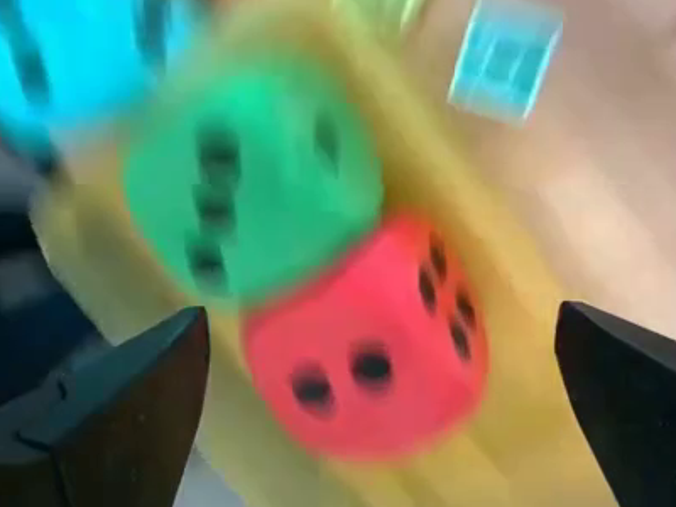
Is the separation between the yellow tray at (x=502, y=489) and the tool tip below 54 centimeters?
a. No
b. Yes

b. Yes

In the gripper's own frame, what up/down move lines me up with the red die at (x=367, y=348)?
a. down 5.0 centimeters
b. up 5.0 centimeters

a. down 5.0 centimeters

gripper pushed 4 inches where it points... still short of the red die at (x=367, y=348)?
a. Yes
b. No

b. No

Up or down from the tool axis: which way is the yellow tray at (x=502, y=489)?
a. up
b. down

b. down

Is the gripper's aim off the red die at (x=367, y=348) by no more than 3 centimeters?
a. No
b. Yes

a. No

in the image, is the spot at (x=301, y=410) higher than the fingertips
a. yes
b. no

b. no

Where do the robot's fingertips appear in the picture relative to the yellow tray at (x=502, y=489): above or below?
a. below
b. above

b. above

